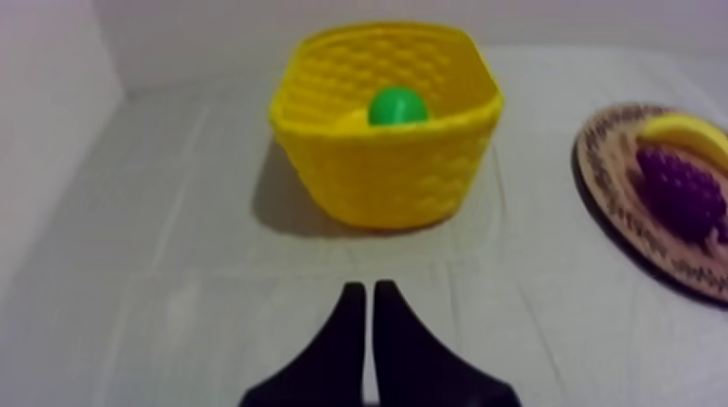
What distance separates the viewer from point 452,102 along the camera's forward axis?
0.459m

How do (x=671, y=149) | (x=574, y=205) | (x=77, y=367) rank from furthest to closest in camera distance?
(x=671, y=149) > (x=574, y=205) > (x=77, y=367)

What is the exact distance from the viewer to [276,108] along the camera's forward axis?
0.330 metres

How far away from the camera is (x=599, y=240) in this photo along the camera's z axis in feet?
1.135

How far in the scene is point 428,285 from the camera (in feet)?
1.099

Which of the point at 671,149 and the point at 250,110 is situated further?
the point at 250,110

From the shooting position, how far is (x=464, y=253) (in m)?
0.355

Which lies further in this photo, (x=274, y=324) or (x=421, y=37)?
(x=421, y=37)

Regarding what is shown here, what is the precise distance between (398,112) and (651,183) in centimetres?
27.6

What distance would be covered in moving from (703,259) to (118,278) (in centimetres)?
57.6

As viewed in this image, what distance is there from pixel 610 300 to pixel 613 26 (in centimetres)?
56.8

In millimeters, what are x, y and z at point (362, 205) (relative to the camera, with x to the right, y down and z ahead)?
(-1, -2, 351)

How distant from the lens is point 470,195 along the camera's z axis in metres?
0.407

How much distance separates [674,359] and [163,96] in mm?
773

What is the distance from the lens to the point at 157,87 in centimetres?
65.8

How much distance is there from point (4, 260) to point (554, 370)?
592 mm

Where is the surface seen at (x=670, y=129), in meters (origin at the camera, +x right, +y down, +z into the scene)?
(0.379, -0.096, 0.410)

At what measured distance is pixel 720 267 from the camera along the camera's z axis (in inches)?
11.38

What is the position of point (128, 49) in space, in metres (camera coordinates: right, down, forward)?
(-0.407, -0.273, 0.604)

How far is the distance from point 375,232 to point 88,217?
1.183ft

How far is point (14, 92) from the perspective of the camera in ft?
1.274

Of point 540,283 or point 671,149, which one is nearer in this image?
point 540,283

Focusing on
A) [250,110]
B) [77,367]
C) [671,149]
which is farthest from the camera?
[250,110]
